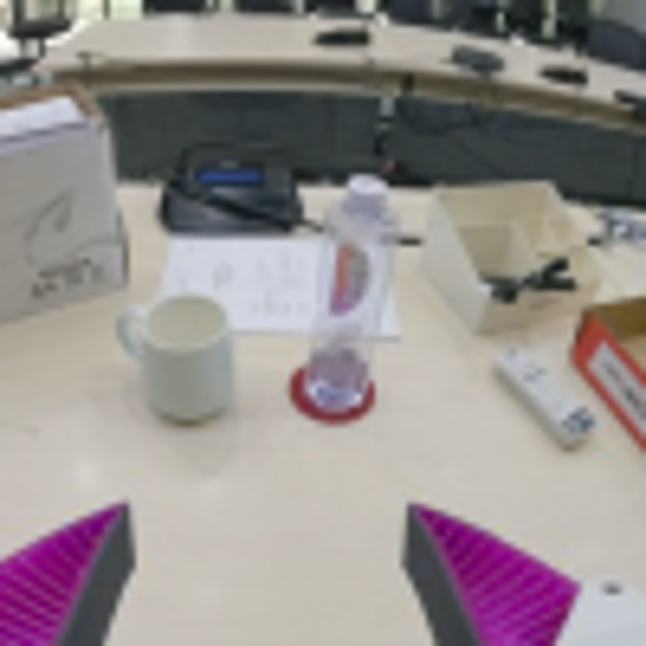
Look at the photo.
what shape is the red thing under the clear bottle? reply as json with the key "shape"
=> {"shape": "round"}
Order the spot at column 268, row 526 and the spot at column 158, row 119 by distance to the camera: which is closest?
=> the spot at column 268, row 526
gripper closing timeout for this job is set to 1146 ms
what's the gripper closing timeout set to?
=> the gripper closing timeout is 1146 ms.
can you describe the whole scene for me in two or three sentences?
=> a pale mug and a clear bottle on a red coaster stand in the middle of a light table, with a printed sheet and a dark device with a blue screen behind them. there are boxes at the left and right, plus an off-white holder and a white power strip-like object on the right. two magenta gripper fingers reach in from the bottom, and another long table is in the background.
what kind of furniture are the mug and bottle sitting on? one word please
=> table
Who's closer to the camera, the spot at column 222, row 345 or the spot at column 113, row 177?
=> the spot at column 222, row 345
